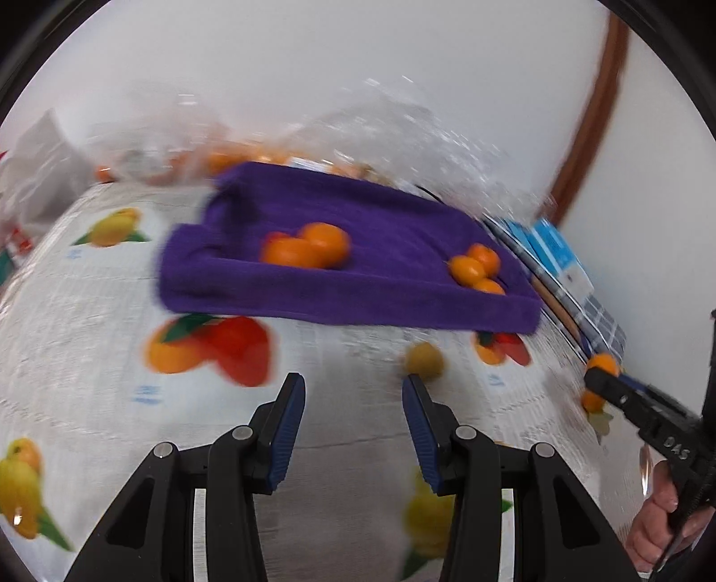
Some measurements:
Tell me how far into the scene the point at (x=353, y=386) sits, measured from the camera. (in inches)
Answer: Around 6.3 inches
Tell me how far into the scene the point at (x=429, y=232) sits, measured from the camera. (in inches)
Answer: Around 13.6 inches
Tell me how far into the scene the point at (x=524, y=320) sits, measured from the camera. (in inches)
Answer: Around 9.9 inches
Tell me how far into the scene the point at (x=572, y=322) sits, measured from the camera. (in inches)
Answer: Around 11.1 inches
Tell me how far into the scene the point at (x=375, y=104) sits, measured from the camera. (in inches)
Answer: Around 14.5 inches
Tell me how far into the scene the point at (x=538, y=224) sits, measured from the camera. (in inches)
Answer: Around 16.8 inches
